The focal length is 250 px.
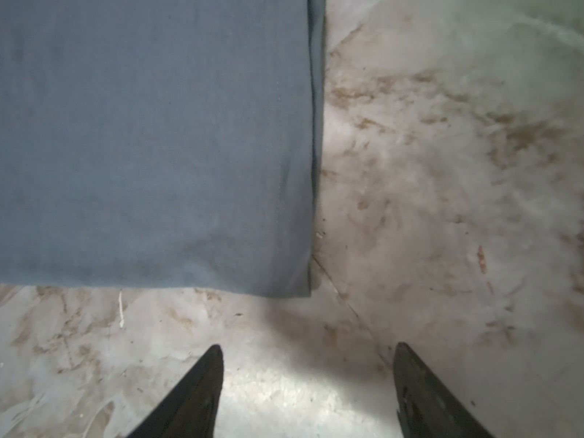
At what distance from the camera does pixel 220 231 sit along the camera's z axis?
0.398 feet

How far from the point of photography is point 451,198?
9.0 centimetres

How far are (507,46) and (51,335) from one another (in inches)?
10.59

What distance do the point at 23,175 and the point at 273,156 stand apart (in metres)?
0.17

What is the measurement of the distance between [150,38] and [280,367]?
0.17 m

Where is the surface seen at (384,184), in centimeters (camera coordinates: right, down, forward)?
(3.8, -1.3, 9.8)

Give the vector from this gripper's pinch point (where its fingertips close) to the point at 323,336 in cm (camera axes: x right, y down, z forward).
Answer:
(0.8, -0.2, 1.0)

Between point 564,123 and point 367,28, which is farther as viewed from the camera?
point 367,28

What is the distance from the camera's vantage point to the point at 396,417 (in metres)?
0.09

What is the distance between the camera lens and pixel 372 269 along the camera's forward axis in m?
0.10

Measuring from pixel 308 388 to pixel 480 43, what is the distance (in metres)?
0.15

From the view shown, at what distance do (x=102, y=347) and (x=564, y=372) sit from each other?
0.21m

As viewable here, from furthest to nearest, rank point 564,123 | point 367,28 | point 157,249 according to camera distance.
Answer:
point 157,249 → point 367,28 → point 564,123

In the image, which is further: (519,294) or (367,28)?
(367,28)

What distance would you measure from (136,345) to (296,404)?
91 millimetres

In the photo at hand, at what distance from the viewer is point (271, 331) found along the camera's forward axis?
0.370 ft

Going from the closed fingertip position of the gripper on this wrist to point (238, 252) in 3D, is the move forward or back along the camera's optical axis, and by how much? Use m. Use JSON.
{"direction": "forward", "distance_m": 0.023}

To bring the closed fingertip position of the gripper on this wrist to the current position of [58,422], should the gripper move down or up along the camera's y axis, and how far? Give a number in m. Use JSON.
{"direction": "down", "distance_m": 0.063}

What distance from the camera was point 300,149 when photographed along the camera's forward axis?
110 millimetres

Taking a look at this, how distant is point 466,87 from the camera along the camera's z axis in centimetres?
8.9

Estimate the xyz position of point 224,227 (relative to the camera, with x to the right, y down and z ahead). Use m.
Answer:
(-0.032, 0.004, 0.121)

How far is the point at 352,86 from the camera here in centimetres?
10.3

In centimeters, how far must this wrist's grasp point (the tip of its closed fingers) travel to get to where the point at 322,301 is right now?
2.1

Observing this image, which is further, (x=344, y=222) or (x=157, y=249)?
(x=157, y=249)

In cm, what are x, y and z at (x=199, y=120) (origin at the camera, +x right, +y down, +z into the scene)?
(-4.5, -4.6, 12.6)

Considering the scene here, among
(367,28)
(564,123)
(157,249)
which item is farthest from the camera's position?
(157,249)

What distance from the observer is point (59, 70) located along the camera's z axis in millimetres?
160
